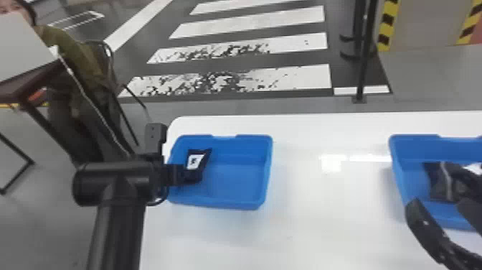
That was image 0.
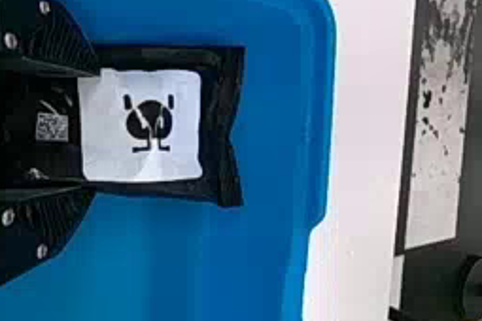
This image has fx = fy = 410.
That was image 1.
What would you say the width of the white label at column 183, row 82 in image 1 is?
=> The real width of the white label at column 183, row 82 in image 1 is roughly 6.0 cm.
